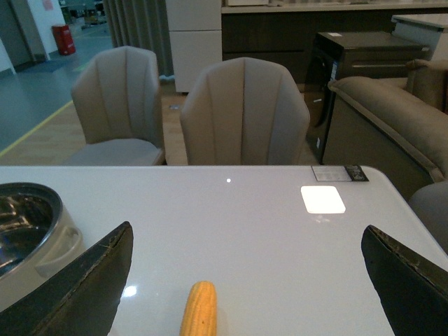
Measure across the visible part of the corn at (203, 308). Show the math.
Actual span ≈ 4.4 cm
Endpoints: (185, 308), (216, 309)
Apparent span = √((216 - 185)² + (309 - 308)²) = 31 px
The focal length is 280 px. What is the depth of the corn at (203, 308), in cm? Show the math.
Distance from the camera = focal length · actual span / apparent span = 280 · 4.4 / 31 = 39.7 cm
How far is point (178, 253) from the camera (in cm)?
53.4
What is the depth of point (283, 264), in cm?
51.3
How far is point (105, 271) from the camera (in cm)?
7.9
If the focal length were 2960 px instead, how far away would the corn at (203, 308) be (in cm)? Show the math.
Distance from the camera = focal length · actual span / apparent span = 2960 · 4.4 / 31 = 420.1 cm
